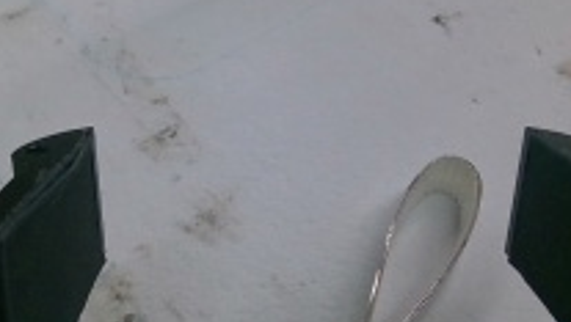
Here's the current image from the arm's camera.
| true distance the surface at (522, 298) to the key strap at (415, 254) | 1.2 inches |
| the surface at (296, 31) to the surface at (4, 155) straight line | 4.7 inches |
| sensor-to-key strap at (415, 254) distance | 7.0 inches |
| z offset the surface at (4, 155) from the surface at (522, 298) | 1.3 inches |
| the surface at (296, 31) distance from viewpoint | 9.4 inches |
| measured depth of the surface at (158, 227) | 7.3 inches |
